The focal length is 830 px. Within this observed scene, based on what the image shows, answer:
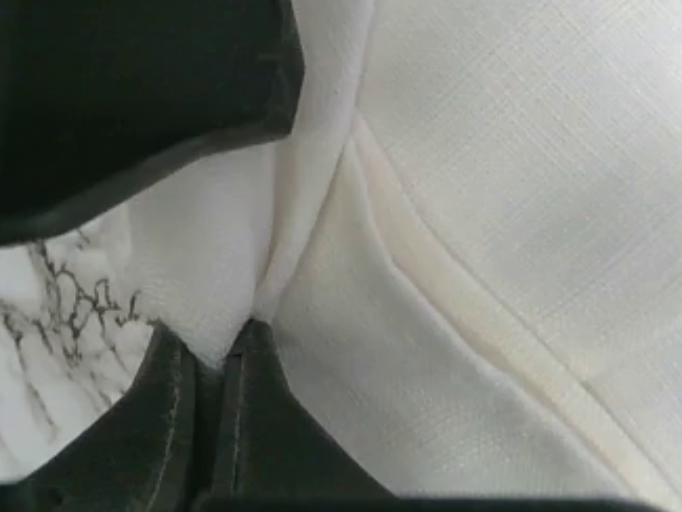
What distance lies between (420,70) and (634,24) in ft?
0.113

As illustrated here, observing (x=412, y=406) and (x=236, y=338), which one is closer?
(x=236, y=338)

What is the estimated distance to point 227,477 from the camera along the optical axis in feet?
0.266

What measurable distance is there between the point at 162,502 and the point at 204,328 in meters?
0.071

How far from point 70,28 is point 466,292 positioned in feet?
0.298

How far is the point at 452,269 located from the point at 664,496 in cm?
5.3

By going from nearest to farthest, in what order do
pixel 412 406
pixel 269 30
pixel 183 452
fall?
1. pixel 183 452
2. pixel 269 30
3. pixel 412 406

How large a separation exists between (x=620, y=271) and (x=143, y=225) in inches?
3.34

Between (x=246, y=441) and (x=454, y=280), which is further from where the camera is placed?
(x=454, y=280)

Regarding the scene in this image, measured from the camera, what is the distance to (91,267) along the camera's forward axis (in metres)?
0.158

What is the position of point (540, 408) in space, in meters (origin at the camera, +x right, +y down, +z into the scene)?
(0.035, 0.027, 0.150)

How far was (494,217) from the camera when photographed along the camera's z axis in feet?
0.475

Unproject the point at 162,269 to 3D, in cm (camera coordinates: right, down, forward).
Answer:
(-3.4, 0.3, 15.4)

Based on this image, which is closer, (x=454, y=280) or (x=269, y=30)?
(x=269, y=30)

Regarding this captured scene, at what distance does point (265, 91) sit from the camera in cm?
11.3

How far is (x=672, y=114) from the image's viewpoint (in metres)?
0.137

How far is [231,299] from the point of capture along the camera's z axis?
0.494ft

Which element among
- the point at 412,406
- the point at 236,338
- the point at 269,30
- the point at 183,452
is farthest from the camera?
the point at 412,406

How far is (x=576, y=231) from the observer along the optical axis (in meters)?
0.143

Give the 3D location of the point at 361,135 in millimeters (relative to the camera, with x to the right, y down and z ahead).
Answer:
(3, -21, 145)

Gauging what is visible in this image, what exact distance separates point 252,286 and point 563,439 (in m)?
0.061

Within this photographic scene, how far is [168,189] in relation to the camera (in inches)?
5.86

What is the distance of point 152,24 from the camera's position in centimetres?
8.6
